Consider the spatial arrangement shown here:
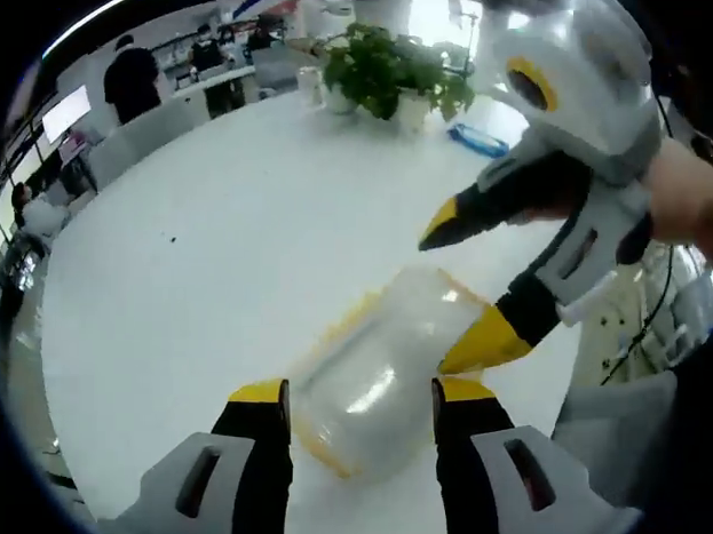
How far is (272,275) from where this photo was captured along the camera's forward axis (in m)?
0.287

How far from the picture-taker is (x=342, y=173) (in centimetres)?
42.3

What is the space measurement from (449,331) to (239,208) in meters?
0.358

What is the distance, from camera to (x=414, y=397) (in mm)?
210

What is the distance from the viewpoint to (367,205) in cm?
37.0

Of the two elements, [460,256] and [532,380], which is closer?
[532,380]

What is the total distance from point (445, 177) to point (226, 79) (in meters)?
2.798

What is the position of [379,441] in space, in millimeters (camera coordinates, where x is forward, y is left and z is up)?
(183, -21, -163)

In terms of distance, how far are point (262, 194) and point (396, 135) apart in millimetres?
374

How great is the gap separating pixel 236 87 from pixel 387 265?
3199 mm

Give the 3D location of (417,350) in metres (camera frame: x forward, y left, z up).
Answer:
(0.239, -0.064, -0.088)

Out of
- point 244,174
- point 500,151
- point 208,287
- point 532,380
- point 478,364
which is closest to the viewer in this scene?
point 478,364

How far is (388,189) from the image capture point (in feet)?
1.309

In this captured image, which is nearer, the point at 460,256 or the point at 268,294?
the point at 268,294

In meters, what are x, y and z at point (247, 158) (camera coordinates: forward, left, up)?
(0.464, 0.243, 0.242)

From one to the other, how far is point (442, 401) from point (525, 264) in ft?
1.094

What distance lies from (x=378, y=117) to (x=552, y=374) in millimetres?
614

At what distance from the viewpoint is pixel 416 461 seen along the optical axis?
0.557 ft

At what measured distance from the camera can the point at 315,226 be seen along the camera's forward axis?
1.109ft

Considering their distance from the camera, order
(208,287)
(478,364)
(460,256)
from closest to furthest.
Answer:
(478,364) → (208,287) → (460,256)

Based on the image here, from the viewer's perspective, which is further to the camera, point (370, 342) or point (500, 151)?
point (500, 151)

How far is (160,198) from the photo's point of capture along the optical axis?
15.35 inches

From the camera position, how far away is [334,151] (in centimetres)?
47.5
